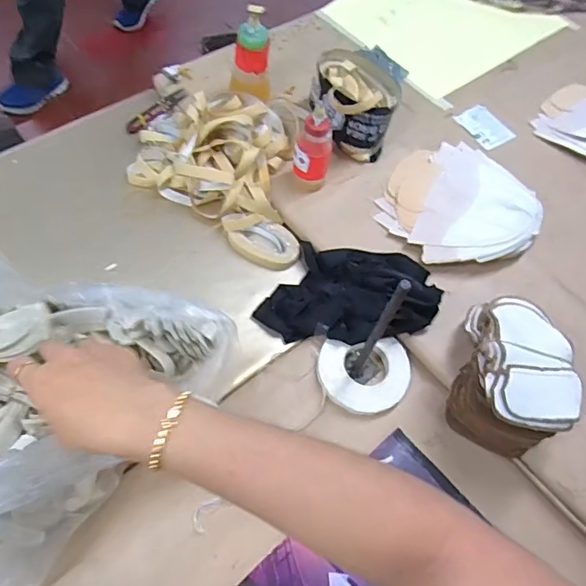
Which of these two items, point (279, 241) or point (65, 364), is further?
point (279, 241)

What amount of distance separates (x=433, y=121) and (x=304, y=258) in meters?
0.352

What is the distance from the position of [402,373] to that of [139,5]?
1.959 meters

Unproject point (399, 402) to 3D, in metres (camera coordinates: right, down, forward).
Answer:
(0.135, 0.138, 0.632)

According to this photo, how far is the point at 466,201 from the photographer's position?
2.325ft

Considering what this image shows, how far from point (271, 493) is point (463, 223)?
1.680 ft

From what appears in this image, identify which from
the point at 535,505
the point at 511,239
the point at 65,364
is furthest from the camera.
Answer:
the point at 511,239

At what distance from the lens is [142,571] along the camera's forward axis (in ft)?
1.690

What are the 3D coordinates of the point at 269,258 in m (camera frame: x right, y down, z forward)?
(-0.033, -0.048, 0.712)

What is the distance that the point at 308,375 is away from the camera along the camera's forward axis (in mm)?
644

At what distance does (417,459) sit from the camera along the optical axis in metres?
0.605

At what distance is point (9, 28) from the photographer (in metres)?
1.954

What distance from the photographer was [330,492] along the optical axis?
31.1cm

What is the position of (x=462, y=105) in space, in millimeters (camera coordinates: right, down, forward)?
(301, -333, 888)

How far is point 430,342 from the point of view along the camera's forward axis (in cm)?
65.8

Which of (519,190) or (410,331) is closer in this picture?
(410,331)

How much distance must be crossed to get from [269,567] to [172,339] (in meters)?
0.268

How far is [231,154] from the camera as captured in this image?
751 millimetres

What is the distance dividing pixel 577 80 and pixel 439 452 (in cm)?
76.5

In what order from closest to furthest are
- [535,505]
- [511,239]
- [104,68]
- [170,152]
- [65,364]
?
[65,364] < [535,505] < [511,239] < [170,152] < [104,68]

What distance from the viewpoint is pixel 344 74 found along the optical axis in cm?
75.7

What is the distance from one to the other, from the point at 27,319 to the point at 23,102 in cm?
153.6

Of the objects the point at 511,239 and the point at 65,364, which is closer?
the point at 65,364
